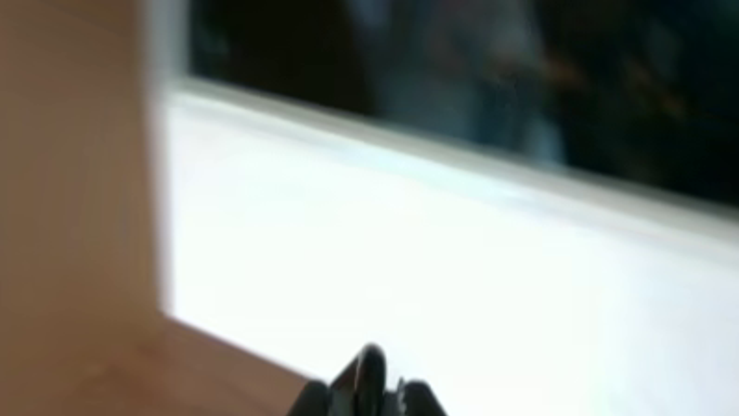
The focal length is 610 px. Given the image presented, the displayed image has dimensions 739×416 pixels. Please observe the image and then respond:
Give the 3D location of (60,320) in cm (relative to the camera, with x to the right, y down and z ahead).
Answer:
(-39.6, 14.4, 76.8)

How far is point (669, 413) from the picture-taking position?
66.8 cm

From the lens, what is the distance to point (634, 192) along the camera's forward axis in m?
0.614

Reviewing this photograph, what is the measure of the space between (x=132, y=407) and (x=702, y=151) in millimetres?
730

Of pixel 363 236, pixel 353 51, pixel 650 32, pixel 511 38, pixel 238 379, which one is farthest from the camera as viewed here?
pixel 238 379

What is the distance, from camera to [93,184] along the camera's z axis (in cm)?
75.8

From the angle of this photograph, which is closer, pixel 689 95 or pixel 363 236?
pixel 689 95

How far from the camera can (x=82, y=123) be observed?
28.12 inches

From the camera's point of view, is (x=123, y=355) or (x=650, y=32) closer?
(x=650, y=32)

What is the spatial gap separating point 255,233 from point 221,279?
0.106 meters

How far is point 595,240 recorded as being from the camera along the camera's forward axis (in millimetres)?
624

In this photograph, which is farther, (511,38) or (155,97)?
(155,97)

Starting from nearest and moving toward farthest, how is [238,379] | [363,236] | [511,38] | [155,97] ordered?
[511,38], [363,236], [155,97], [238,379]

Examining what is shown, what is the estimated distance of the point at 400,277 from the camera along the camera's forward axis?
73.7cm

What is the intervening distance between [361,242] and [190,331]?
347mm

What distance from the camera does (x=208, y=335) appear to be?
91.0 cm

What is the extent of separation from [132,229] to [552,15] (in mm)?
614

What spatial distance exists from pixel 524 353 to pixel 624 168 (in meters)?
0.244

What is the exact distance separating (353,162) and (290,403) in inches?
13.55

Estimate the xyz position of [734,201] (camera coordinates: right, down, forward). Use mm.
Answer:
(365, -7, 600)

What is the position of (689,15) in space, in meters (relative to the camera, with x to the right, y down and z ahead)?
(0.296, -0.178, 0.553)

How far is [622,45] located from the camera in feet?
1.915

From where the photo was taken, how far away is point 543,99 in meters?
0.631
